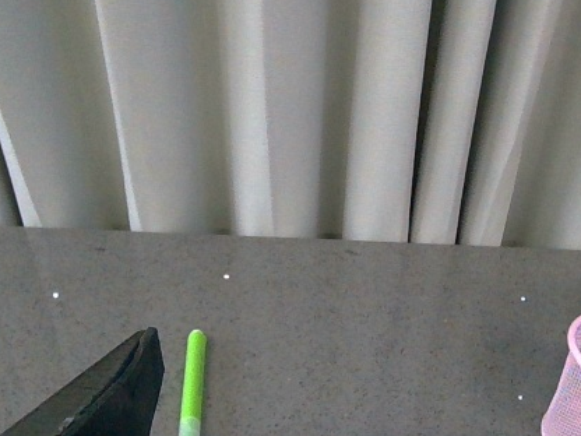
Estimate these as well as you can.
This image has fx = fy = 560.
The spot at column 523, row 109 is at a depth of 55.3 cm.
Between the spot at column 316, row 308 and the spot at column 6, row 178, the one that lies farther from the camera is the spot at column 6, row 178.
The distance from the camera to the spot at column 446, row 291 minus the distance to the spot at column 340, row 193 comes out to -8.9 cm.
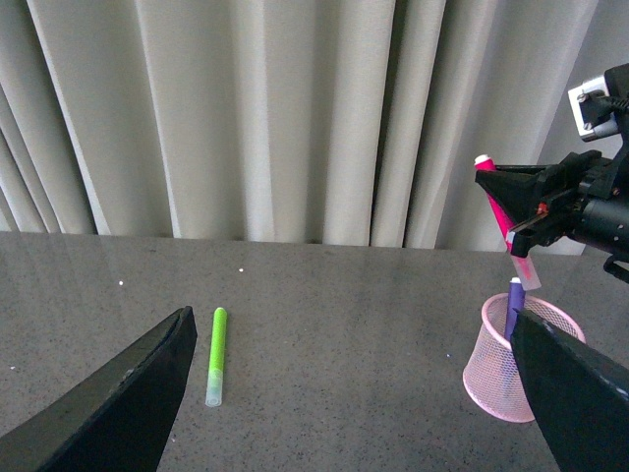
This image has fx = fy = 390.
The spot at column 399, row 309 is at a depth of 53.4 cm.
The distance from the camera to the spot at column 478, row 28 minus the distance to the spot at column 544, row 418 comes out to 39.1 cm.
